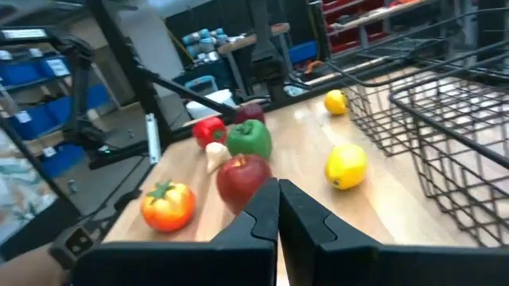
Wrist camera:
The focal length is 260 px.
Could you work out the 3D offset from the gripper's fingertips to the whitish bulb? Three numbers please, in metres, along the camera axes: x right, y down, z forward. (-0.090, -0.007, 0.414)
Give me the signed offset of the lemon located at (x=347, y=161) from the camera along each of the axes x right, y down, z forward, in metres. (0.115, 0.021, 0.324)
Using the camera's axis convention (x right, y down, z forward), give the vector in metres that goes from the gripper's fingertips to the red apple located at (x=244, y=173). (-0.024, 0.017, 0.208)
